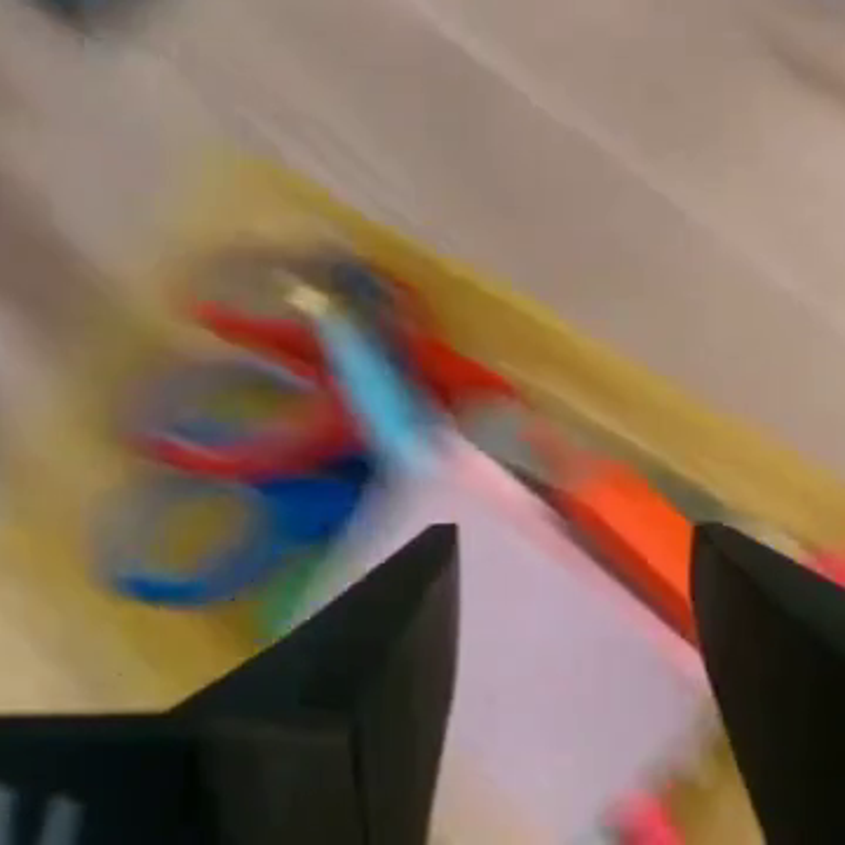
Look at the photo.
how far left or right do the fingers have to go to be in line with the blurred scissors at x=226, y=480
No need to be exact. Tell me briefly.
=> Around 8 cm left.
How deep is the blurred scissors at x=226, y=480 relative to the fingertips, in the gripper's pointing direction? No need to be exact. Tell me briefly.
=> Approximately 8 cm.
